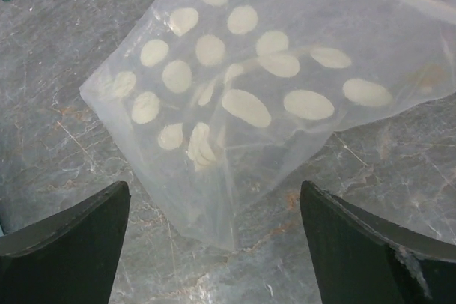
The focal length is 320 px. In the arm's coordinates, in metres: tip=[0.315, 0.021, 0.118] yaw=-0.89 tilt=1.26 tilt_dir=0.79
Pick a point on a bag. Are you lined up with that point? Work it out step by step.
Bag: pixel (266, 59)
Where the gripper would land if lowered vertically: (261, 219)
Offset right in the image ≈ 0.012 m
Offset up in the image ≈ 0.138 m
Image right, in the arm's axes = (cos(yaw), sin(yaw)) = (cos(-0.89), sin(-0.89)) = (0.629, -0.777)
Image up, in the arm's axes = (-sin(yaw), cos(yaw)) = (0.777, 0.629)
Move = offset right × image right + offset up × image up = 0.012 × (0.629, -0.777) + 0.138 × (0.777, 0.629) = (0.115, 0.077) m
New position = tip + move = (0.315, 0.021) + (0.115, 0.077) = (0.430, 0.098) m
Distance to move = √(0.115² + 0.077²) = 0.138 m
Lined up (within 0.02 m)? 0.138 ≥ 0.02, so no
